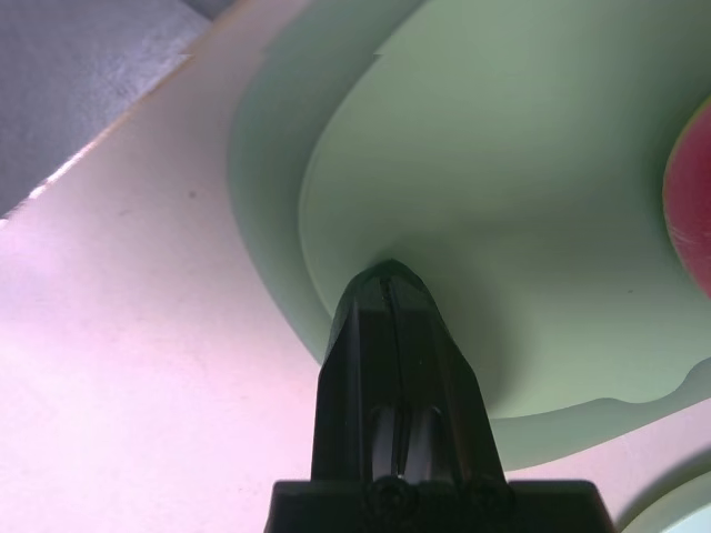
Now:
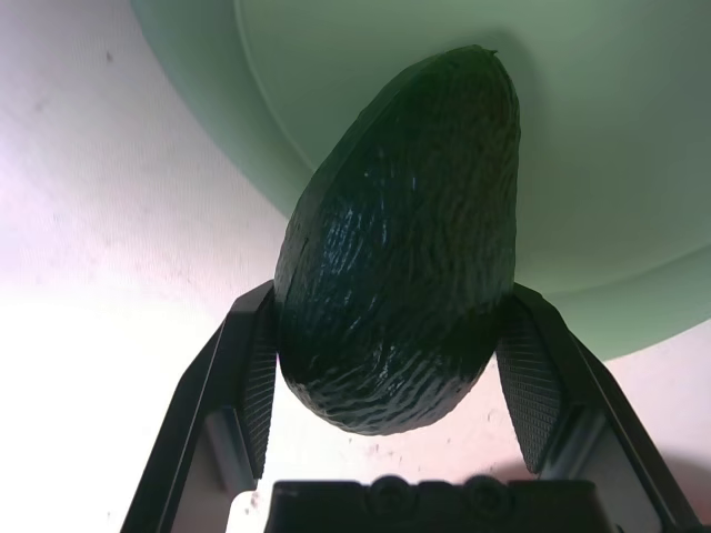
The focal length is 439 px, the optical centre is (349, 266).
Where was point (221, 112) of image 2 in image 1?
[264, 251]
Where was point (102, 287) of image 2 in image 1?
[121, 349]
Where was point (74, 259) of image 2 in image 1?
[105, 324]
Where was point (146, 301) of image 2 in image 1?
[155, 367]
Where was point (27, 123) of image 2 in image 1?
[106, 221]
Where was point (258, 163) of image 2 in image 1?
[281, 290]
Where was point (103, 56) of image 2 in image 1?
[187, 193]
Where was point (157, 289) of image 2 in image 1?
[168, 360]
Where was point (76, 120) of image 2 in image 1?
[147, 228]
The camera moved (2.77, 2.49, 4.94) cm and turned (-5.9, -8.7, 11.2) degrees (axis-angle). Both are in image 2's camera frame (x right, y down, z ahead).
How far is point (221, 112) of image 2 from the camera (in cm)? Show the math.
In image 1: (264, 251)
Lens distortion: small
Without the rotation = (264, 251) rotated by (5.9, 8.7, -11.2) degrees = (325, 217)
Disparity in y = 217 - 112 = 105 px
Pixels from centre = 217 - 266 = -49 px
Depth = (focal length · move down - pixels from centre · move ahead) / disparity = (439 · 2.49 - (-49) · 4.94) / 105 = (1093.11 - (-242.06)) / 105 = 1335.17 / 105 = 12.7 cm
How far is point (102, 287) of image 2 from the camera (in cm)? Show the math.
In image 1: (121, 349)
Lens distortion: small
Without the rotation = (121, 349) rotated by (5.9, 8.7, -11.2) degrees = (217, 333)
Disparity in x = 217 - 102 = 115 px
Pixels from centre = 217 - 349 = -132 px
Depth = (focal length · move right - pixels from centre · move ahead) / disparity = (439 · 2.77 - (-132) · 4.94) / 115 = (1216.03 - (-652.08)) / 115 = 1868.11 / 115 = 16.2 cm
